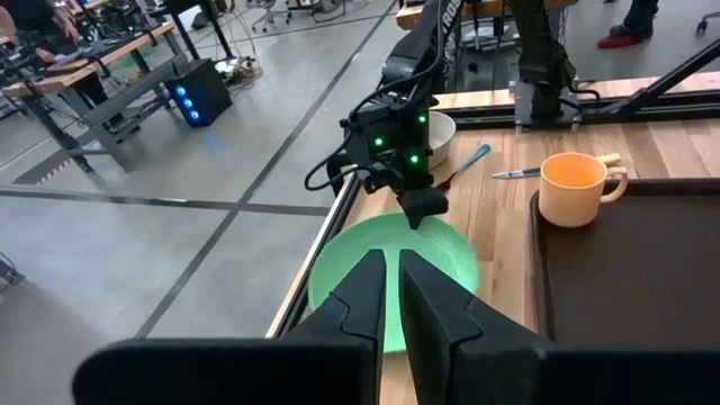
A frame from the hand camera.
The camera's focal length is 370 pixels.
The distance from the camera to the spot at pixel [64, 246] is 2.51 m.
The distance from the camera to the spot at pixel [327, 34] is 4.64 m.
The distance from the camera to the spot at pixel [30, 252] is 2.54 m.
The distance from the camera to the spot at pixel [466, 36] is 2.81 m.
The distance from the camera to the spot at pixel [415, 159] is 0.54 m.
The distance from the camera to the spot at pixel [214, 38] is 5.04 m.
